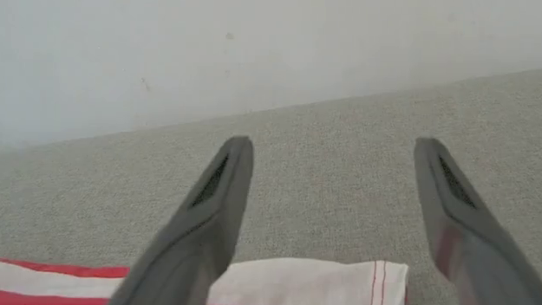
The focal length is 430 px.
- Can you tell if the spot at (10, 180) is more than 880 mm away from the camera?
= nope
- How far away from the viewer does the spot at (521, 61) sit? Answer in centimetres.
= 47.9
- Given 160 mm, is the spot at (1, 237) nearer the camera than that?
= nope
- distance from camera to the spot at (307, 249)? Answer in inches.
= 10.2
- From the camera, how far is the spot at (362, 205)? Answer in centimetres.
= 27.8
